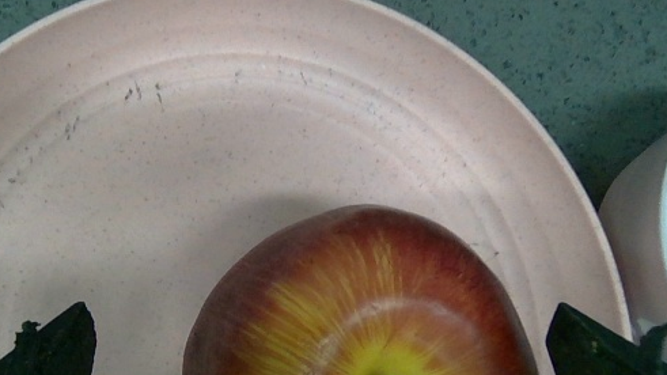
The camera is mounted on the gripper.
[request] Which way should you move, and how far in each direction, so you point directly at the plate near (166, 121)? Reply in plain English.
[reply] Lining up the fingers on the plate means moving them 4.2cm left and 0.7cm up.
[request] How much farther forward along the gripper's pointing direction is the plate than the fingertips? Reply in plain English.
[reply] Looking down the gripper's axis, the fingertips are behind the plate by 9.3cm.
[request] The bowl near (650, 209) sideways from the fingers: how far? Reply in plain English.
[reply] The left/right gap between the gripper fingers and the bowl near (650, 209) measures 10.2cm right.
